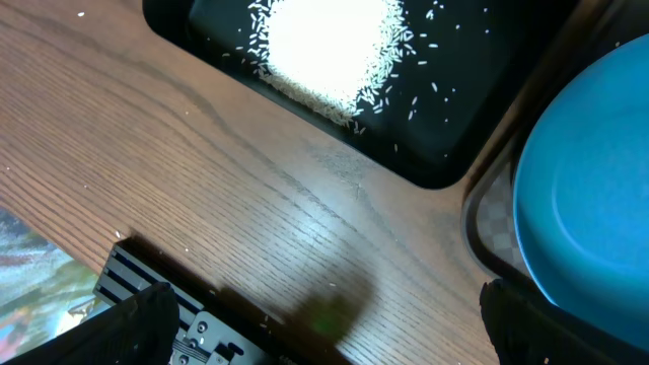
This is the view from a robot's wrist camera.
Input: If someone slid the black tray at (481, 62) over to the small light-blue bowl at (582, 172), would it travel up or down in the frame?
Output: down
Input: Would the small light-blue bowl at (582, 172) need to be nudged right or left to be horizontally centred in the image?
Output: left
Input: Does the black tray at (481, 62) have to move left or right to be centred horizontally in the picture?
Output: left
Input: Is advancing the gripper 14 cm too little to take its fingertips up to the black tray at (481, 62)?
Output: yes
